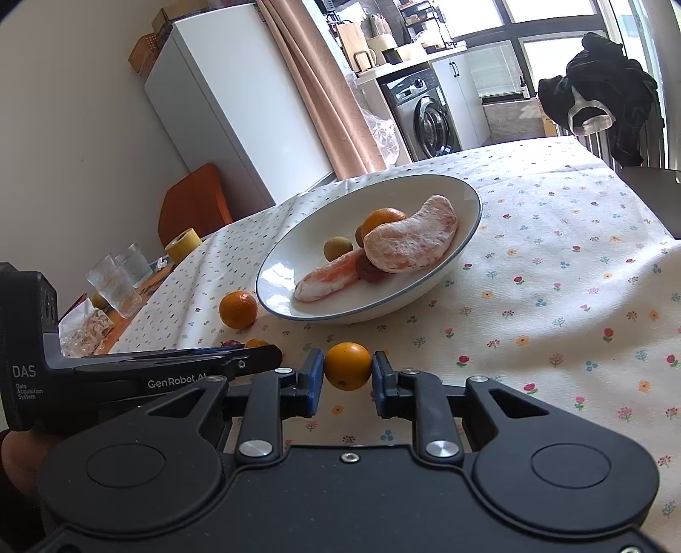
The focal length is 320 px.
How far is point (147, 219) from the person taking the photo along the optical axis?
3.990 ft

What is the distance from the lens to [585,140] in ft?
2.57

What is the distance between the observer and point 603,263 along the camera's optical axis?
166mm

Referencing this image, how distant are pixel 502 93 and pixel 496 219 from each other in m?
2.64

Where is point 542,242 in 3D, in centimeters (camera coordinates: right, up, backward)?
(14.6, 2.9, -20.8)

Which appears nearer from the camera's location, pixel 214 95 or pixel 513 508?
pixel 513 508

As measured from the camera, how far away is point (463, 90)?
195.9cm

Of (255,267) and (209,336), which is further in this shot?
(255,267)

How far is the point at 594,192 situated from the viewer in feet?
0.73

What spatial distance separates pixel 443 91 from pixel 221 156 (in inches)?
59.62

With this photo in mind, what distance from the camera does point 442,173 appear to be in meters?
0.40

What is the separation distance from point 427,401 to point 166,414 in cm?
7.0

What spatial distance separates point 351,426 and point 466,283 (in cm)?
12.5

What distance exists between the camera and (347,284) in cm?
26.7

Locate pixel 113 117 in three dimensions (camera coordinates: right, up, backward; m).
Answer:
(-1.069, 0.741, -0.993)

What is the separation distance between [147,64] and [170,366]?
4.897ft

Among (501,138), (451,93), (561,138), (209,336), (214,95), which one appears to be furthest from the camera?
(501,138)

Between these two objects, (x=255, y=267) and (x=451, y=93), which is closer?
(x=255, y=267)

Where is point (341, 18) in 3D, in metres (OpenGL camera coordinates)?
(-0.045, 1.460, -1.316)

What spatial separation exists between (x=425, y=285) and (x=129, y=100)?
5.226 feet

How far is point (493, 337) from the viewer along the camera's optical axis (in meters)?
0.17

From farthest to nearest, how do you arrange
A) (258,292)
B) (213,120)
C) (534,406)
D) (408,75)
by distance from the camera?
(408,75)
(213,120)
(258,292)
(534,406)

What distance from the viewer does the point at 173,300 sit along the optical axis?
0.45 metres
